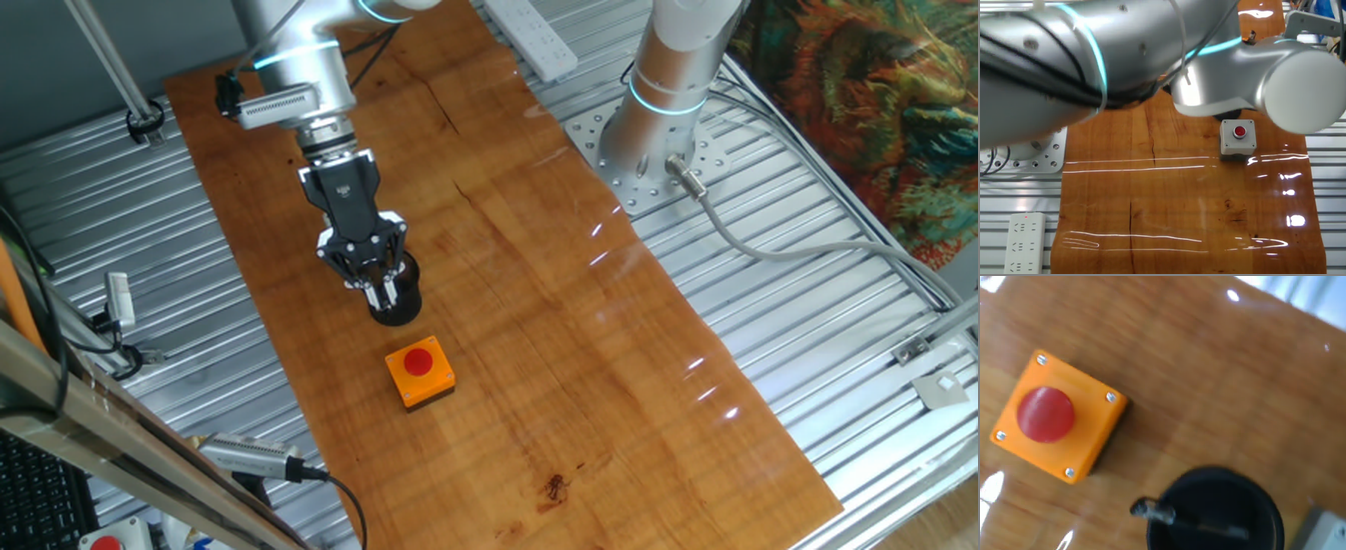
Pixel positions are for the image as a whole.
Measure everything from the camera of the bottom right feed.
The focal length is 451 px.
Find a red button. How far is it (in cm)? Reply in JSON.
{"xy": [1058, 418], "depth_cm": 30.8}
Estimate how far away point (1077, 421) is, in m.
0.327
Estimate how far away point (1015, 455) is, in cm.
39.9
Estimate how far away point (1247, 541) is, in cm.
35.8
